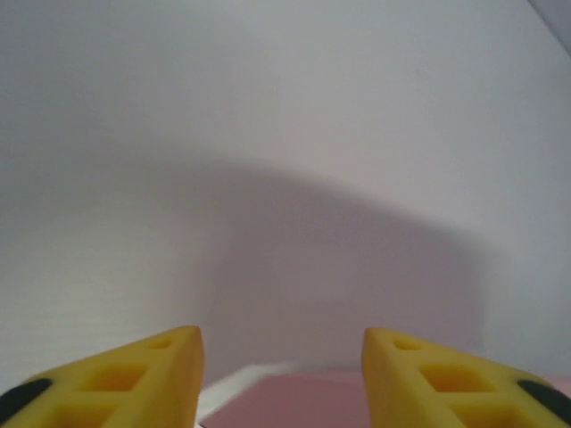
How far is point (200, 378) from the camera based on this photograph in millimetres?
91

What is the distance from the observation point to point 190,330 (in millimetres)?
85

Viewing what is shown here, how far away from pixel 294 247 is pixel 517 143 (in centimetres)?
39.2

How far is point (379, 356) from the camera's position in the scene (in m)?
0.080

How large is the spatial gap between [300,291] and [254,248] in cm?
4.2

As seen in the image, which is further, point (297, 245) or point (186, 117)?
point (297, 245)

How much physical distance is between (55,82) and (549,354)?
0.684 m

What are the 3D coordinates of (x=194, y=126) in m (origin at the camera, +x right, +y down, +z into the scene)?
(-0.041, -0.041, 0.161)

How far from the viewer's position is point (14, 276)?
119 mm

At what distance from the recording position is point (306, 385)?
0.672 feet

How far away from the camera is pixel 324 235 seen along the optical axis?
0.709 feet

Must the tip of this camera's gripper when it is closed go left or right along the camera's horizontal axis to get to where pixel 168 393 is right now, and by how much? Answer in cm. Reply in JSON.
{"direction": "left", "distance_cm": 2.4}

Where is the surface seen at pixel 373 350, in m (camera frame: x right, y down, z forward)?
(0.022, 0.033, 0.085)

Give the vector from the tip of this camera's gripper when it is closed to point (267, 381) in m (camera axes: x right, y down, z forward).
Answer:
(-0.010, 0.055, 0.094)

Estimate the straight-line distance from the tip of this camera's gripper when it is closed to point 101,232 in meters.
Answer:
0.089

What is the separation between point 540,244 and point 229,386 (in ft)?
1.695

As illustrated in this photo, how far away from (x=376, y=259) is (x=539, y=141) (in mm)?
415

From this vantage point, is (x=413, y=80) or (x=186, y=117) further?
(x=413, y=80)

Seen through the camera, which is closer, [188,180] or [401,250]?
[188,180]

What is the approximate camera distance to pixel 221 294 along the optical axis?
6.69 inches

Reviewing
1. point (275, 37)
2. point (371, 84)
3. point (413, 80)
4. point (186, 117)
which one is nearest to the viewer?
point (186, 117)

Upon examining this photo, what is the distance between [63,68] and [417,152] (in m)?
0.250

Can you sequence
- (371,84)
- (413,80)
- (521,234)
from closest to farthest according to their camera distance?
(371,84), (413,80), (521,234)

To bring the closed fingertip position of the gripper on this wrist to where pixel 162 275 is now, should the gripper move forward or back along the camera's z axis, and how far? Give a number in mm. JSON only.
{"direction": "forward", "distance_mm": 59}

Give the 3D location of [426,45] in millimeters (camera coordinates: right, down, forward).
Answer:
(123, -145, 298)

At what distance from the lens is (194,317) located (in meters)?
0.161

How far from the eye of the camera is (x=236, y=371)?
0.175 meters
